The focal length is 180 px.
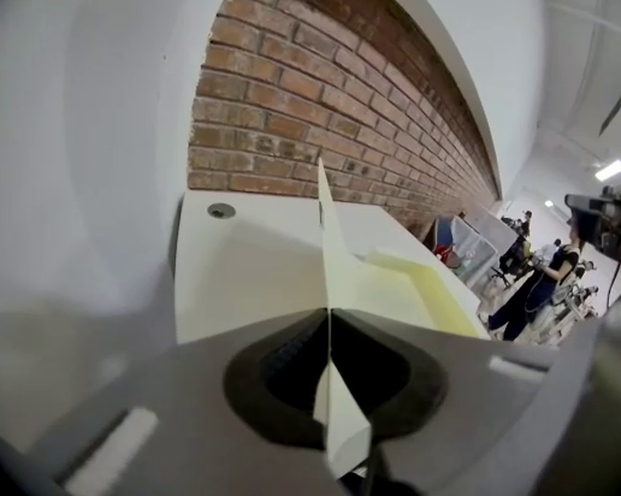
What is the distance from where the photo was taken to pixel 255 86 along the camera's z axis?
0.306 m

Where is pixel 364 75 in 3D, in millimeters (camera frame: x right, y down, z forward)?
(148, -492, 363)

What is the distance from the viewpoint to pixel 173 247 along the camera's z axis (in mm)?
337

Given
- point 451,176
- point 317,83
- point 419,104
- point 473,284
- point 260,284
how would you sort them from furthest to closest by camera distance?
1. point 473,284
2. point 451,176
3. point 419,104
4. point 317,83
5. point 260,284

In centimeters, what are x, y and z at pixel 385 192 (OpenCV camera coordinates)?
(36.0, -26.3, 78.6)

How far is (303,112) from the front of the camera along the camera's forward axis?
1.295 ft

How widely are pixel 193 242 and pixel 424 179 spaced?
3.617ft

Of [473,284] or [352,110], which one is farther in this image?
[473,284]

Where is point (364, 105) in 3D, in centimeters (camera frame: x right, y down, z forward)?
(16.2, -43.8, 43.7)

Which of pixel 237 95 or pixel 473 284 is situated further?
pixel 473 284

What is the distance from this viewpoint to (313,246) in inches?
16.94

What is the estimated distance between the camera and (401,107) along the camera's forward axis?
0.486 metres

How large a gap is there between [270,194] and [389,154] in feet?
1.647

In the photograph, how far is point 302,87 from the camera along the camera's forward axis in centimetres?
34.3

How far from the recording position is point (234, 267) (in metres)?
0.309

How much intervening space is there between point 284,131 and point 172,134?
0.272 meters

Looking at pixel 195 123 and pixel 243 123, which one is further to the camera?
pixel 243 123

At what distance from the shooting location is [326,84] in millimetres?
357

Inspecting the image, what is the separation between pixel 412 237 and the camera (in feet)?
2.258

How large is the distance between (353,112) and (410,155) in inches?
16.20

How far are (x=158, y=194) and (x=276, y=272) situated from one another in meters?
0.248

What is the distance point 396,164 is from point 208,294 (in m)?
0.812

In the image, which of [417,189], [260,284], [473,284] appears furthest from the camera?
[473,284]
